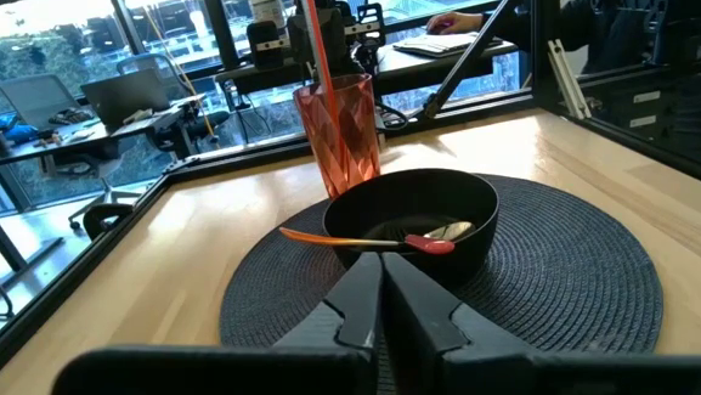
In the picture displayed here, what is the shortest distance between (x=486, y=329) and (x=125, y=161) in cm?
365.1

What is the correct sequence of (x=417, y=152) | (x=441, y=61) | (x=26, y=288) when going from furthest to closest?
1. (x=26, y=288)
2. (x=441, y=61)
3. (x=417, y=152)

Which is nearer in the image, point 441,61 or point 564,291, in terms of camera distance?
point 564,291

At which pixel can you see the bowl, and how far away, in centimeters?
[413,216], 44.0 centimeters

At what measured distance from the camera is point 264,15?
1.479m

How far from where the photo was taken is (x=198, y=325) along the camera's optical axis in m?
0.358

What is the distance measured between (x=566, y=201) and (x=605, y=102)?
453 mm

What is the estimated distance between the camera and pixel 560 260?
1.110ft

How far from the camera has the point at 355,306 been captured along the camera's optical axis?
7.1cm

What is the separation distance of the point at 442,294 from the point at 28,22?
422.9 centimetres

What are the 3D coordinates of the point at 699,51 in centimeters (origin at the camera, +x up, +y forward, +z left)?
(26.2, 71.3, -62.6)

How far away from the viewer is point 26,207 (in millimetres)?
3384

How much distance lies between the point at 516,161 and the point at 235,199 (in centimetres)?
42.2

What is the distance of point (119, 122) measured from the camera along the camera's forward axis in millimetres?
2252

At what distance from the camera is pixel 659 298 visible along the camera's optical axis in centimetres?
28.1

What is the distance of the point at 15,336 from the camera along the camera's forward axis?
382mm

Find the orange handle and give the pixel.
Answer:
(315,237)

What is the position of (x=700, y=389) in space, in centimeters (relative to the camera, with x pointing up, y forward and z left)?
(-1.7, 3.4, -3.1)

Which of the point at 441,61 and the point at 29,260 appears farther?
the point at 29,260
